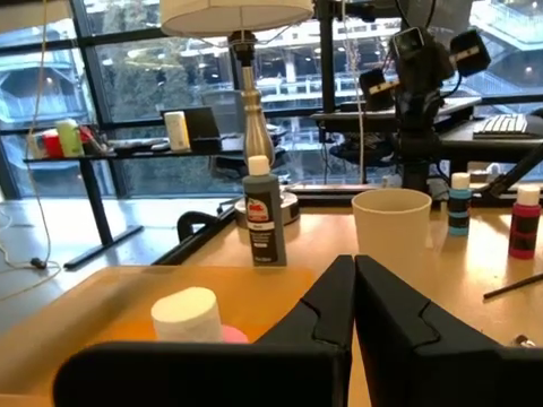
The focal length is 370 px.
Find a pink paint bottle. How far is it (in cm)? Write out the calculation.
Pixel: (525, 209)
Opposite edges: (520, 258), (530, 185)
Size in pixels = sqrt((530 - 520)^2 + (258 - 185)^2) = 74 px
Physical size ≈ 10.3 cm
Distance = focal length * physical size / size in pixels = 370 * 10.3 / 74 = 51.5 cm
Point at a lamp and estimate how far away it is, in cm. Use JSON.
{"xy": [201, 18], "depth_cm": 55.2}
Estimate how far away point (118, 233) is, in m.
3.140
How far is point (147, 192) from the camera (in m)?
4.070
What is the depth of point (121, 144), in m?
2.349
